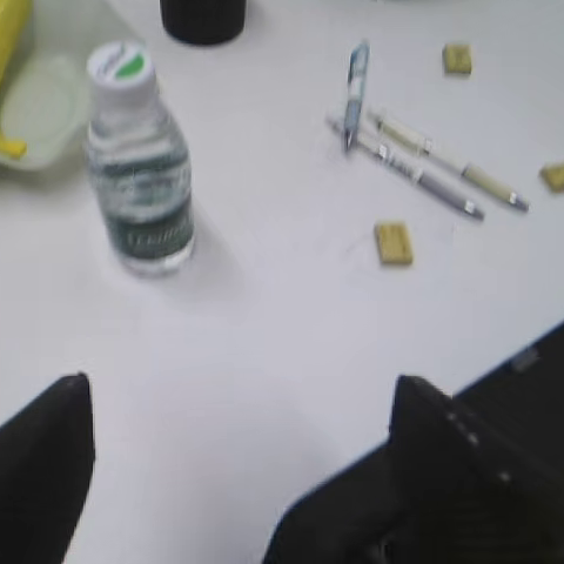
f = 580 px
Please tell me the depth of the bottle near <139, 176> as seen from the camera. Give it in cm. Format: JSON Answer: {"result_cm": 30.4}
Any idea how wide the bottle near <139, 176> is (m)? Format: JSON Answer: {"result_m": 0.054}
